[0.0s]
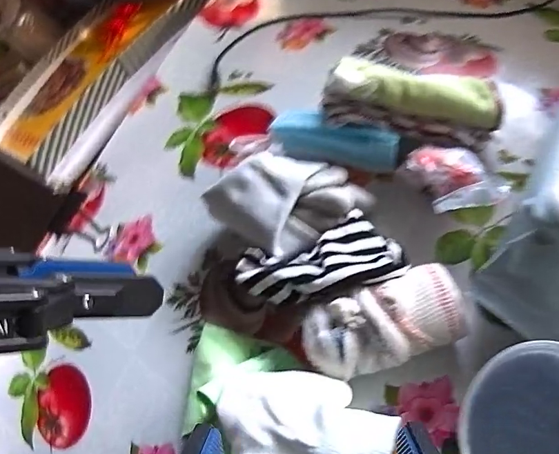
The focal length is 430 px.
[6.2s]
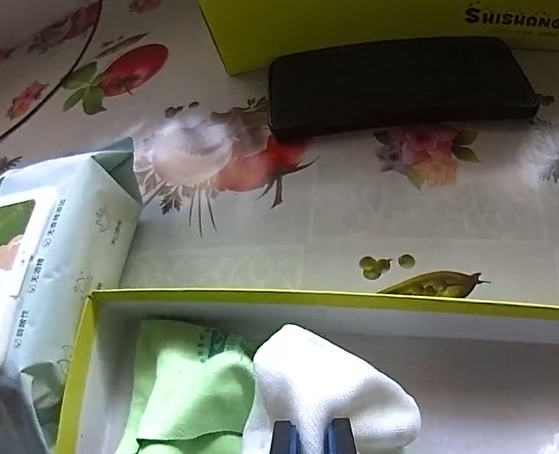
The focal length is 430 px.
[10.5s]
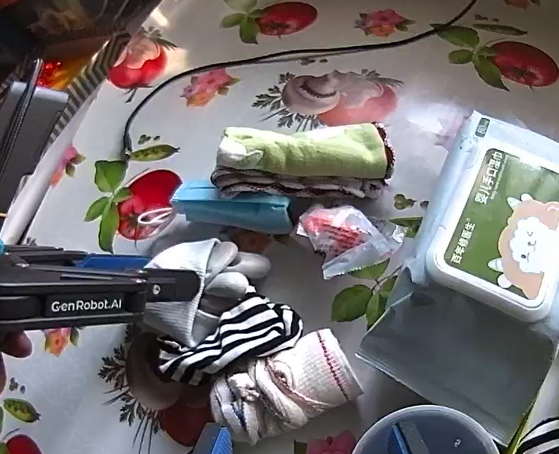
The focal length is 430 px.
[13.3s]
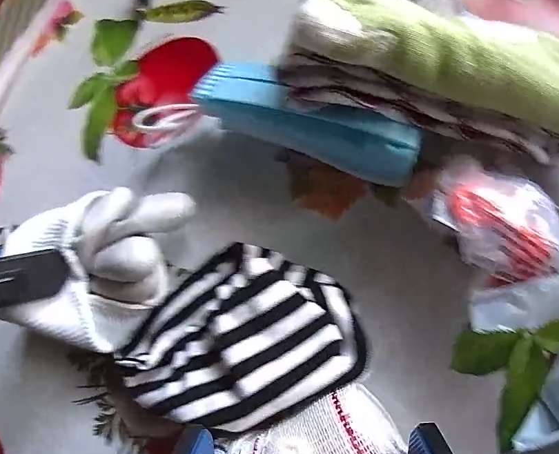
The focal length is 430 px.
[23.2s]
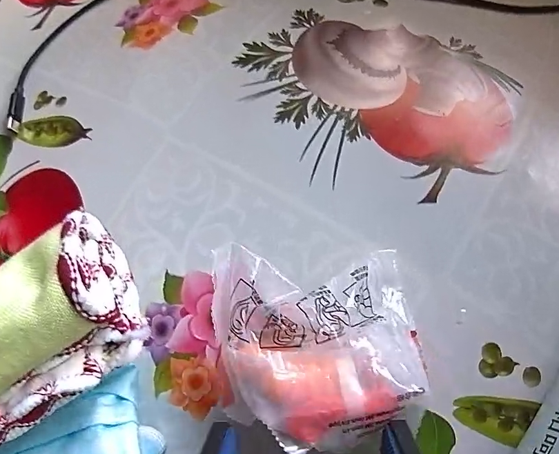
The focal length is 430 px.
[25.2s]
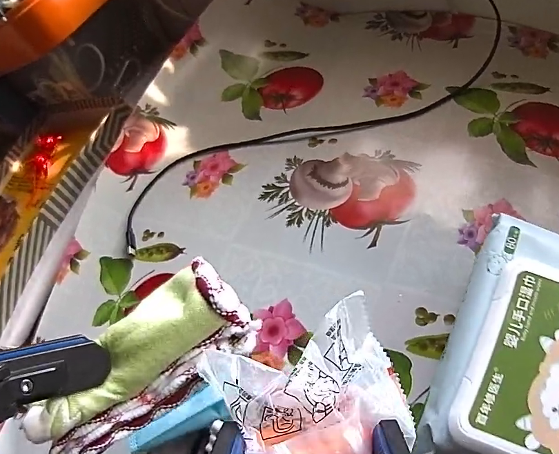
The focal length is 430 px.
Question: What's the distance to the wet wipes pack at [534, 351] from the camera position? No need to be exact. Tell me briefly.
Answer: Approximately 16 cm.

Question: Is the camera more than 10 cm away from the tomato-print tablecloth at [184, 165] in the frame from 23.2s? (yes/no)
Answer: Yes

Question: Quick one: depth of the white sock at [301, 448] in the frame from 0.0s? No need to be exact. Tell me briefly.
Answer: 17 cm.

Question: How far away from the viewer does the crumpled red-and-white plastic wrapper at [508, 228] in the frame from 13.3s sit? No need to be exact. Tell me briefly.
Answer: Somewhere near 11 cm.

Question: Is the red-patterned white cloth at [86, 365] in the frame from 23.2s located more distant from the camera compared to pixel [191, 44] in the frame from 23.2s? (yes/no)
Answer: No

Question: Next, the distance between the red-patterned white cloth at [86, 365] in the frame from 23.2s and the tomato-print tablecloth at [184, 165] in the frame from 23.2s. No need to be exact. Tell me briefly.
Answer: Best guess: 9 cm.

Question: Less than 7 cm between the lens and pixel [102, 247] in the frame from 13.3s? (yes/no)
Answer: No

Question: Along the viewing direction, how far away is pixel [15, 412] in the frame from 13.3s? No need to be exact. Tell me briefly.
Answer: Depth: 20 cm.

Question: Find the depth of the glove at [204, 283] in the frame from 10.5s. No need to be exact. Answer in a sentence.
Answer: That's 25 cm.

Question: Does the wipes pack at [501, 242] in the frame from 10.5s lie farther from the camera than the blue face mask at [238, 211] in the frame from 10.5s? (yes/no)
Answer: No

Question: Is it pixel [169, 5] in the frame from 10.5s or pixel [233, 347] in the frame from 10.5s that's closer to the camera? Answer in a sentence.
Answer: Pixel [233, 347] in the frame from 10.5s is nearer the lens.

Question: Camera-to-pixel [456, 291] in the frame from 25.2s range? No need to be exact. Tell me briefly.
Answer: 25 cm from the camera.

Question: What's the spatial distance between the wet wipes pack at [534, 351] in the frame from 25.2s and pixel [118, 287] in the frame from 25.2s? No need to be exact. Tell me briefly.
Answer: Around 33 cm.

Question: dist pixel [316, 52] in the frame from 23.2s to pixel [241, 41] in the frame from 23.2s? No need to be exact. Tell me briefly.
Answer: ~4 cm

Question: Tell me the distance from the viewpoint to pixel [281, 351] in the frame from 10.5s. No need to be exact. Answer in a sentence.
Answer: It's 22 cm away.

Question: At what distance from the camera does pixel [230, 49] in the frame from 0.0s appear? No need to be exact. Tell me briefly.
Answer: 41 cm.

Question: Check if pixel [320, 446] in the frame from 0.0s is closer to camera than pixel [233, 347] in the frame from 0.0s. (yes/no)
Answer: Yes

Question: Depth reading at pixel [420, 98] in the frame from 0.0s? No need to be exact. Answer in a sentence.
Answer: It's about 24 cm away.

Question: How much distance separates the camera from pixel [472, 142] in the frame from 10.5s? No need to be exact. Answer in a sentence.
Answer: Pixel [472, 142] in the frame from 10.5s sits about 22 cm away.

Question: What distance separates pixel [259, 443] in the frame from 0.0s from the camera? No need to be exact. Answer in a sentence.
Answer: It's 18 cm away.

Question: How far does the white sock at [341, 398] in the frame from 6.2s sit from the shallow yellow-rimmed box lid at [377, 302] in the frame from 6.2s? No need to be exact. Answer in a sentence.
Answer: That's roughly 5 cm.

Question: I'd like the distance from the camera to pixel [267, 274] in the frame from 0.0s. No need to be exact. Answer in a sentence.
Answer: Pixel [267, 274] in the frame from 0.0s sits about 23 cm away.

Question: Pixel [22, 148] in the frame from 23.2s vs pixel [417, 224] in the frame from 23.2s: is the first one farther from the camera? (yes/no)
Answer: Yes

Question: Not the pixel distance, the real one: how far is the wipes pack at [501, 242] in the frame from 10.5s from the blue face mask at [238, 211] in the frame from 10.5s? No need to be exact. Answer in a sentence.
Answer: They're about 16 cm apart.

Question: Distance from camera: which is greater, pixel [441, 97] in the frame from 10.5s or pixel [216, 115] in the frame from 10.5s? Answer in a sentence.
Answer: That would be pixel [216, 115] in the frame from 10.5s.

